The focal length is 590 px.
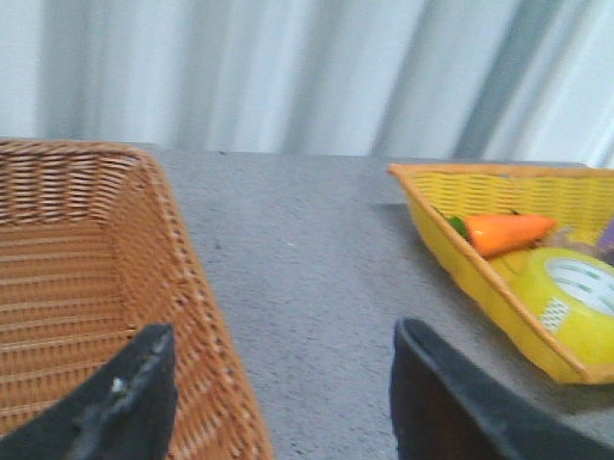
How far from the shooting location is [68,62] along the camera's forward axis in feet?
1.936

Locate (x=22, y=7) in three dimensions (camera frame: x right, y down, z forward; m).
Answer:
(-0.264, -0.206, 0.538)

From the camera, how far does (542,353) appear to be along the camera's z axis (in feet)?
1.457

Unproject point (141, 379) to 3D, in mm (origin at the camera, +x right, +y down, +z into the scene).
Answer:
(-24, 22, 86)

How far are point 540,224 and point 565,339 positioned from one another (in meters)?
0.184

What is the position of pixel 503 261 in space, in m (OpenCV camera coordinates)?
(0.197, 0.031, 0.604)

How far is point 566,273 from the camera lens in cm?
53.0

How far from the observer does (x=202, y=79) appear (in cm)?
65.9

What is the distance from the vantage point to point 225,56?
2.159 feet

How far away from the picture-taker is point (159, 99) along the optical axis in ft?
2.108

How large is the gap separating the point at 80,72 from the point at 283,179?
241mm

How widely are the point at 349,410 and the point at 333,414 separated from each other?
0.042 feet

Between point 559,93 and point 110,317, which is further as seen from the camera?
point 559,93

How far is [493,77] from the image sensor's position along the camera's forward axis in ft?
2.571

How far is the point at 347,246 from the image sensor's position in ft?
1.864

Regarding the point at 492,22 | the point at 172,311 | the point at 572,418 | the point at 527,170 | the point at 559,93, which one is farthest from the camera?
the point at 559,93

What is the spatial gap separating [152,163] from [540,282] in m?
0.329

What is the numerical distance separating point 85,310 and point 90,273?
38 millimetres

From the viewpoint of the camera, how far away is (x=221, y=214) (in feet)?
1.836

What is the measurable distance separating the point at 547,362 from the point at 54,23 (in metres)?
0.525

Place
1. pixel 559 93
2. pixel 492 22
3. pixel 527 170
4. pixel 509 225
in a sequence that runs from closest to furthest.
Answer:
pixel 509 225 < pixel 527 170 < pixel 492 22 < pixel 559 93

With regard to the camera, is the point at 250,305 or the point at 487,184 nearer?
the point at 250,305

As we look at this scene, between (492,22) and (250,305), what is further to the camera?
(492,22)
